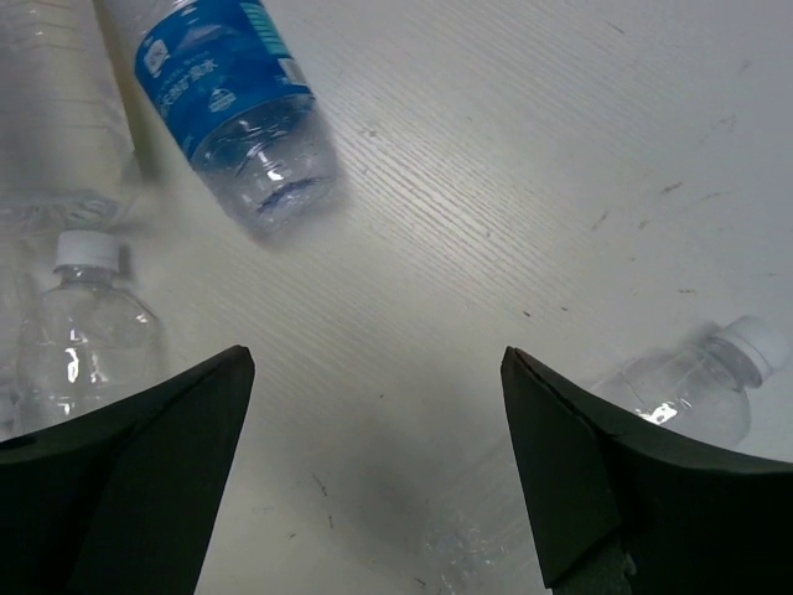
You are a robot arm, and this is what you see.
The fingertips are 140 mm off the work surface.
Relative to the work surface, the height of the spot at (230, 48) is 48 mm.
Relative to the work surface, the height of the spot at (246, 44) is 46 mm.
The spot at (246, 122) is 53 mm above the work surface.
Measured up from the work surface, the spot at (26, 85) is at 71 mm.
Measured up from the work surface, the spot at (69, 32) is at 51 mm.
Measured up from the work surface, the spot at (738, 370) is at 30 mm.
